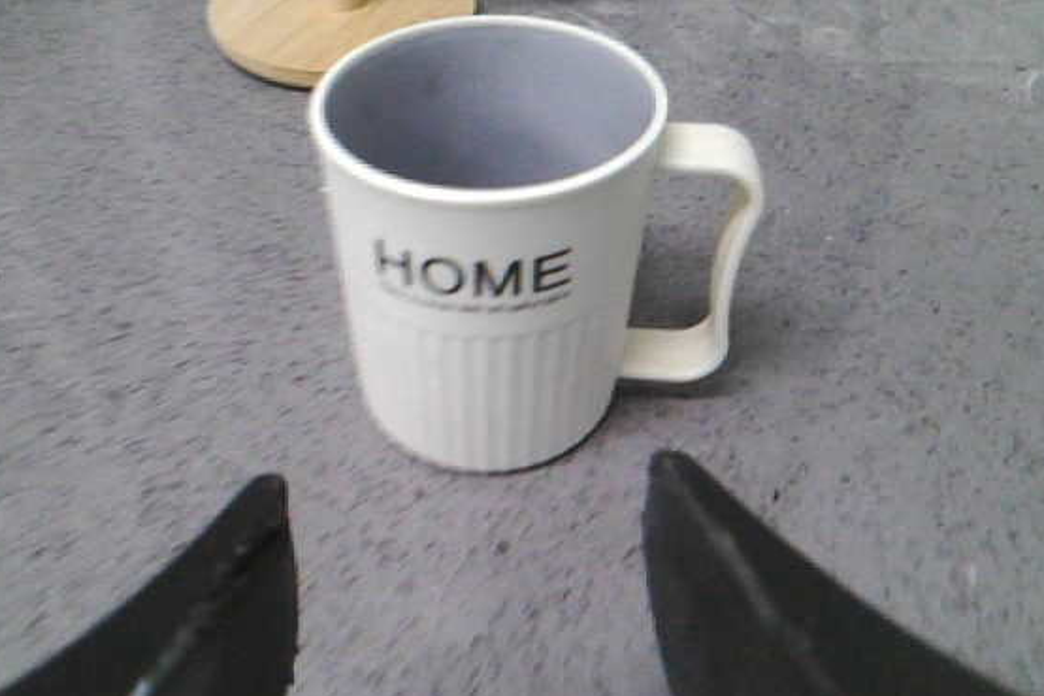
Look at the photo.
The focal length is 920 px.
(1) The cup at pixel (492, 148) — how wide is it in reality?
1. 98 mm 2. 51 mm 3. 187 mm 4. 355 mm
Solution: 1
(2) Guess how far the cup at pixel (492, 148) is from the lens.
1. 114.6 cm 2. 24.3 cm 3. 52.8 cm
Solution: 2
